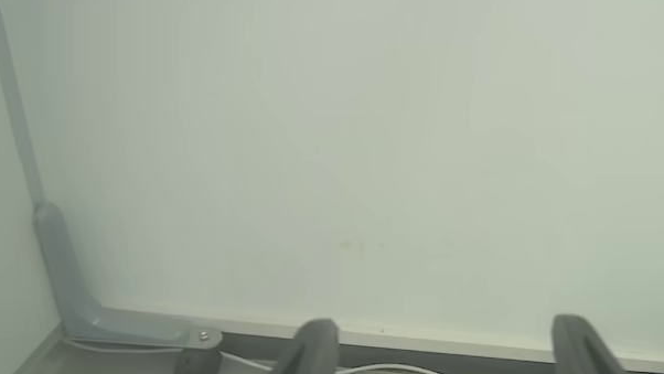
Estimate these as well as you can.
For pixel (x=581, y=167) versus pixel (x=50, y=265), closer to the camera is pixel (x=581, y=167).
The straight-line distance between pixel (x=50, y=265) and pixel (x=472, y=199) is 566 millimetres.
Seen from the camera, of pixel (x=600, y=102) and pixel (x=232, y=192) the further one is pixel (x=232, y=192).
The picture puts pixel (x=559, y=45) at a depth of 617 millimetres.
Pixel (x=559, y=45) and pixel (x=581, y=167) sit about 154 millimetres from each other.
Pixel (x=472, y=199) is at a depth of 709 millimetres.
